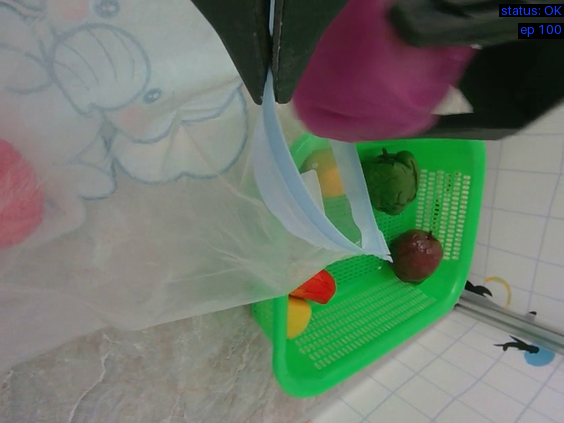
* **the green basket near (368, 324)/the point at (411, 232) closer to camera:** green basket near (368, 324)
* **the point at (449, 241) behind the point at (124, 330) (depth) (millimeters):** 217
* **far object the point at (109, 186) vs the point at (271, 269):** point at (271, 269)
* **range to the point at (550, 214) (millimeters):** 658
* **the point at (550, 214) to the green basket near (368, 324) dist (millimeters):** 489
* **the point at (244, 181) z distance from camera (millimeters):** 305
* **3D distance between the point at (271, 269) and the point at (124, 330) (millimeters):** 144
